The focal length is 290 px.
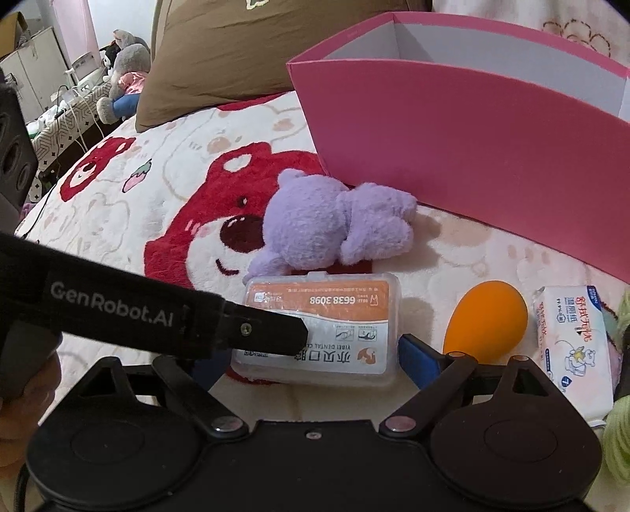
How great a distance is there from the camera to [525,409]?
0.051 m

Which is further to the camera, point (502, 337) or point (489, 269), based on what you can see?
point (489, 269)

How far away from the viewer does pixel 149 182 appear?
1.161 ft

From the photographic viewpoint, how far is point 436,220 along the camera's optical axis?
19.4 centimetres

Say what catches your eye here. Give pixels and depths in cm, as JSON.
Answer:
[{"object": "pink cardboard bin", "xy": [472, 157], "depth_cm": 14.3}]

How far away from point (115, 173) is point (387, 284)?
1.707 ft

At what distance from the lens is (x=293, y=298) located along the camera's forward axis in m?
0.137

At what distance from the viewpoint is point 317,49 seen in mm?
173

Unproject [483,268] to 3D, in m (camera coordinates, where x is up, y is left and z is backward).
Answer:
(0.003, -0.108, -0.164)

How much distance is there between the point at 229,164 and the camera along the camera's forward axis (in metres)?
0.310

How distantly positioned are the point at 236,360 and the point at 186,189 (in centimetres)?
24.9

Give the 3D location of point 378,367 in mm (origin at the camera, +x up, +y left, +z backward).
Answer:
(-39, -27, -114)

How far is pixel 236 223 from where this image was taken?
0.242 meters

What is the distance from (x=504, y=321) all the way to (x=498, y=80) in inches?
4.52

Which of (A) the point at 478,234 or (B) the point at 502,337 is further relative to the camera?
(A) the point at 478,234

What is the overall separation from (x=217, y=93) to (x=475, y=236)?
18.20 inches

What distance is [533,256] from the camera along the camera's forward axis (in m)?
0.156
